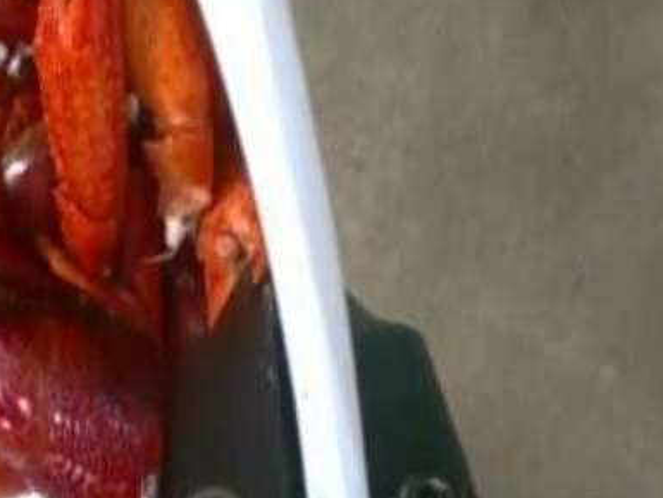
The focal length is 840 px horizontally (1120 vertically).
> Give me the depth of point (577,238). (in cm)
76.9
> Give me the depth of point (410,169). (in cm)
83.7
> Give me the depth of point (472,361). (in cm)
83.5
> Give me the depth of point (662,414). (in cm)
75.9
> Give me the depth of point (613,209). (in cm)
75.2
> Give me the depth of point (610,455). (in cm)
78.7
